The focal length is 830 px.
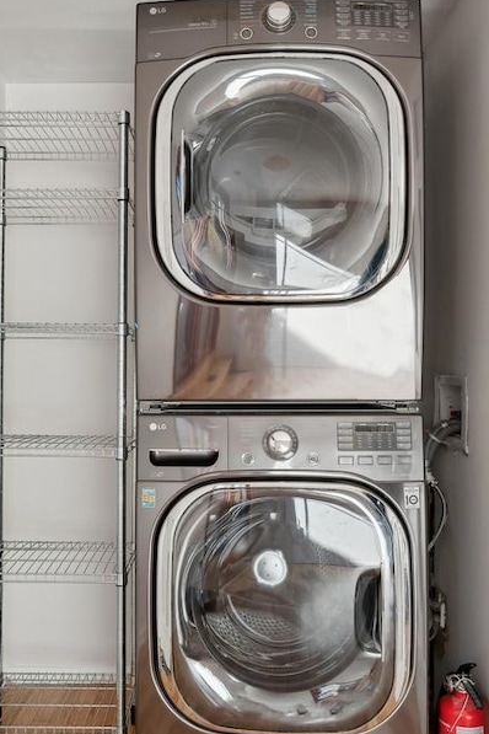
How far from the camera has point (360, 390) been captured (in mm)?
1906

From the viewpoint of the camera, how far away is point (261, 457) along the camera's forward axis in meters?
1.89

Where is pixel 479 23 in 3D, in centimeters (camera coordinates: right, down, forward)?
(58, -85, 208)

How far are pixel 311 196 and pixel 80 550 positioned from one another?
1.41 meters

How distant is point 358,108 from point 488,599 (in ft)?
3.84

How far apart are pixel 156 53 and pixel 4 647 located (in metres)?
2.00

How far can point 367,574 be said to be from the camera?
75.0 inches

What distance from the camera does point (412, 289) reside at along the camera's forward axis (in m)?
1.91

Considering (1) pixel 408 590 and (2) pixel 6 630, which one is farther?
(2) pixel 6 630

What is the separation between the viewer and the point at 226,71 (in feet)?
6.28

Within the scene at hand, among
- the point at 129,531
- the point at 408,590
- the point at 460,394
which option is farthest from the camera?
the point at 129,531

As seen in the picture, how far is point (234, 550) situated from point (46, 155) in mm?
1569

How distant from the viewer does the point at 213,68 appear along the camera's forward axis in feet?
6.29

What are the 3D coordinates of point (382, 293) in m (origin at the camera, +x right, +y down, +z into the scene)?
(0.31, -0.17, 1.90)

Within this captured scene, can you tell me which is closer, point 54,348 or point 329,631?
point 329,631

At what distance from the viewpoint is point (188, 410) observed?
6.40 feet

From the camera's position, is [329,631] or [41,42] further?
[41,42]

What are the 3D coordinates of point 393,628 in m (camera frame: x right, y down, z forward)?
(0.34, 0.59, 1.89)

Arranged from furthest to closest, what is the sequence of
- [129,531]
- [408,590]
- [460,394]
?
1. [129,531]
2. [460,394]
3. [408,590]

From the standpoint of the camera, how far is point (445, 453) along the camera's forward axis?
234cm

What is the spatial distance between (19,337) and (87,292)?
0.28m

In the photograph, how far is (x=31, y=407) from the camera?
2.81 meters

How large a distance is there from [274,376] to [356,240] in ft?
1.19
